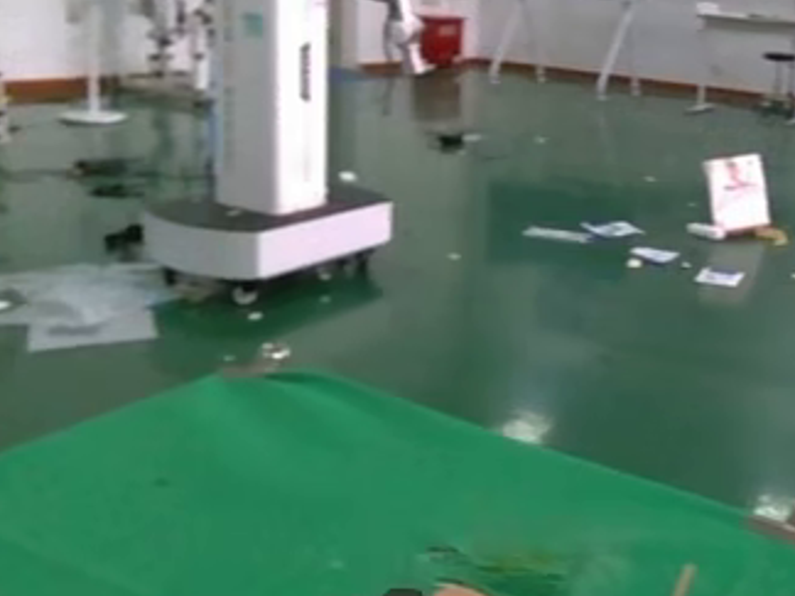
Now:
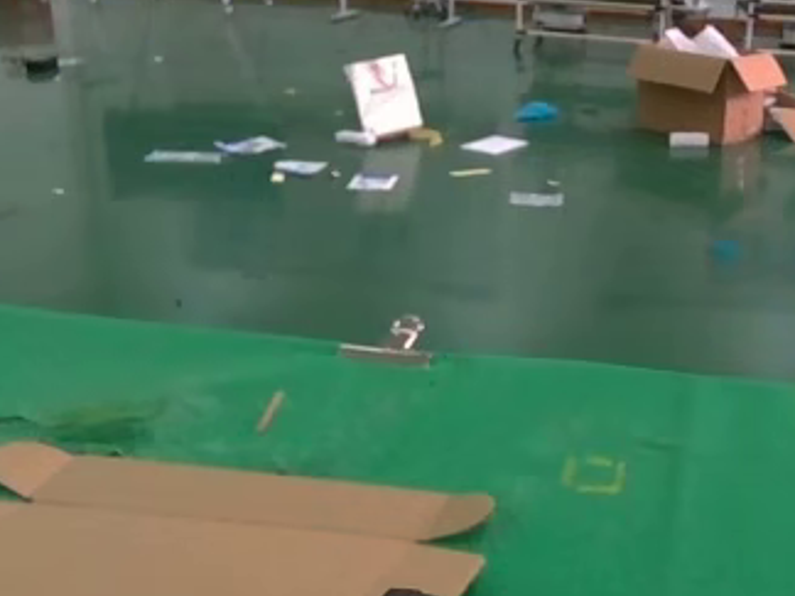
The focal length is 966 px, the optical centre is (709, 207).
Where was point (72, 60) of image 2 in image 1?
[474, 136]
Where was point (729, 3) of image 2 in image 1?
out of view
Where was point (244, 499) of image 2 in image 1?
out of view
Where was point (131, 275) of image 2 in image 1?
[502, 342]
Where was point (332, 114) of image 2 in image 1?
[685, 205]
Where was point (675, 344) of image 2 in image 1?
out of view
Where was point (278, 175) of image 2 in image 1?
[635, 261]
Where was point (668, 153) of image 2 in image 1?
out of view
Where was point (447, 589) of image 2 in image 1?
out of view
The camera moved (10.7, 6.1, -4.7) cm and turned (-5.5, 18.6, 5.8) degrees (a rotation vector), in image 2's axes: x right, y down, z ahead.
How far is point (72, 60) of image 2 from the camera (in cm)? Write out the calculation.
Match in image 1: (474, 136)
Lens distortion: too large to triangulate
Estimated depth ≈ 492.0 cm
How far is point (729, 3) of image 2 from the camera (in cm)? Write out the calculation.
Match in image 1: out of view, so can't triangulate
Estimated depth ≈ 618.9 cm
